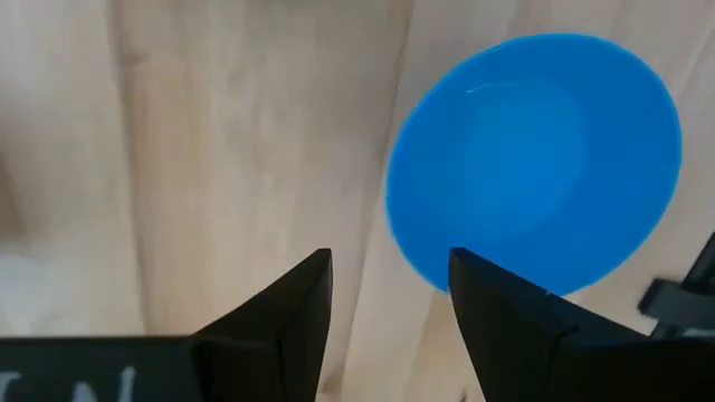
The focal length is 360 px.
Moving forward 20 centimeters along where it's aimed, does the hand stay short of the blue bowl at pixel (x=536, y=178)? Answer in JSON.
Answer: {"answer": false}
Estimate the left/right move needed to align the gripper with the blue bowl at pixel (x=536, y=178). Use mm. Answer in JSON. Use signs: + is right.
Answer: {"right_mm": 85}
